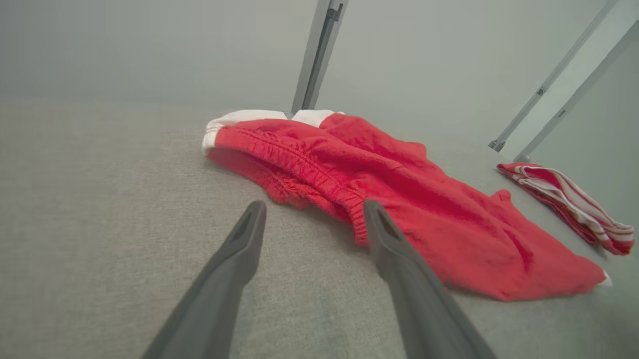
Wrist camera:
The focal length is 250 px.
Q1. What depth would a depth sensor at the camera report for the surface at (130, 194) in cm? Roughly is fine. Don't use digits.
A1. Sixteen centimetres

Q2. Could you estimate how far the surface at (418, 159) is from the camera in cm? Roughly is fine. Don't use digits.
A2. Twenty-two centimetres

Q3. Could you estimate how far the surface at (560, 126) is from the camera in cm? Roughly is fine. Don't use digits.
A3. Ninety centimetres

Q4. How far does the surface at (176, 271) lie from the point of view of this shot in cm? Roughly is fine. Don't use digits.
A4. Thirteen centimetres

